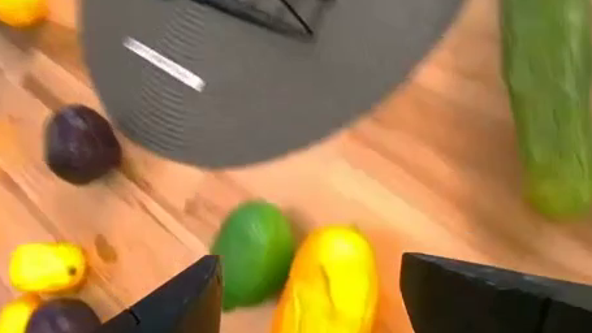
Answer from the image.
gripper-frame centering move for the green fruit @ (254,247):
left 0.9in, then down 2.2in
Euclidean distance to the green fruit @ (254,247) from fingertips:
5.2in
